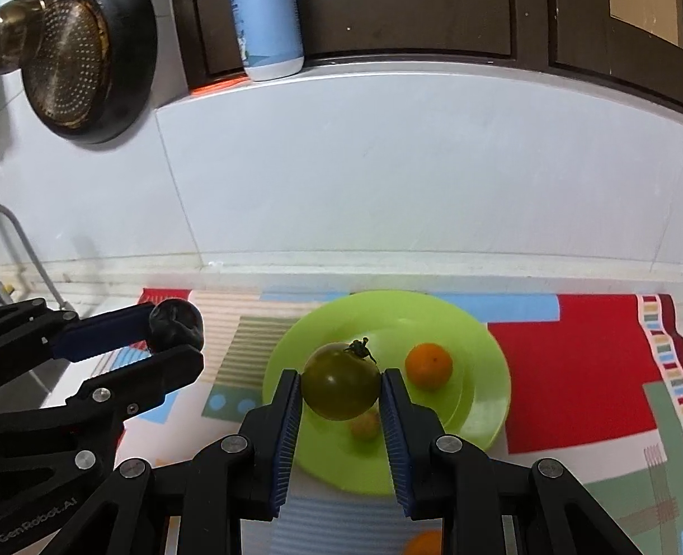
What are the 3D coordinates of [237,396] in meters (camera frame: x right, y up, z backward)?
(-0.100, -0.114, -0.306)

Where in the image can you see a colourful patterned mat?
(587, 376)

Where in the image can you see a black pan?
(88, 46)

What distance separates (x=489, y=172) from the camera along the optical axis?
294mm

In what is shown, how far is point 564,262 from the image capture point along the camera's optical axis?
33.4cm

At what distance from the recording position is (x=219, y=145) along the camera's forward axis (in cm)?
31.4

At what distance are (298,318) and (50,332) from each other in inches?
11.04

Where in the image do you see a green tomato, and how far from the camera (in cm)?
(339,380), 11.0 cm

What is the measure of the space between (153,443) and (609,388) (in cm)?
45.0

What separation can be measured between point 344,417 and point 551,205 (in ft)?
1.015

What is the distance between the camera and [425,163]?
0.300 metres

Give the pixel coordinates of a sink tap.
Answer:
(24, 239)

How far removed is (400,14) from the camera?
10.48 inches

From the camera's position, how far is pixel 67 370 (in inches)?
13.34

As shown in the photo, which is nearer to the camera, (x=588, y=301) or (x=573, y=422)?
(x=573, y=422)

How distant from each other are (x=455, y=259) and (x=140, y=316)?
30.9 centimetres

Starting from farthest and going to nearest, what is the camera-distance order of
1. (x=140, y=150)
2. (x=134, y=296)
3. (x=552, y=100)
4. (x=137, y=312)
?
(x=134, y=296) → (x=140, y=150) → (x=552, y=100) → (x=137, y=312)

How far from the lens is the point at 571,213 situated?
0.301 meters

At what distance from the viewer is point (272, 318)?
1.255 feet

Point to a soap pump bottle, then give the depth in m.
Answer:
(267, 8), 0.230 m

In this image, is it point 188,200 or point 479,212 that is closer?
point 479,212

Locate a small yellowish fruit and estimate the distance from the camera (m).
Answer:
(364,426), 0.252 m

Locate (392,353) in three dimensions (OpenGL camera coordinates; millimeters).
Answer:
(49, -73, -326)
